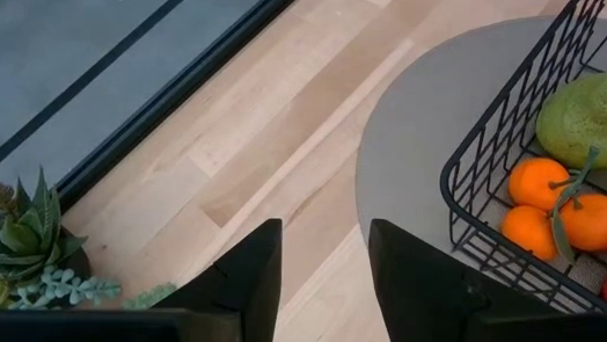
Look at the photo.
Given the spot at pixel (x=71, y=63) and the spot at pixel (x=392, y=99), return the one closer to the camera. The spot at pixel (x=392, y=99).
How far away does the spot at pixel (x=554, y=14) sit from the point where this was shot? Around 424mm.
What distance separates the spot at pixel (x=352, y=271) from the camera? Around 332mm.
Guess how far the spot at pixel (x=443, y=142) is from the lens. Around 373mm.
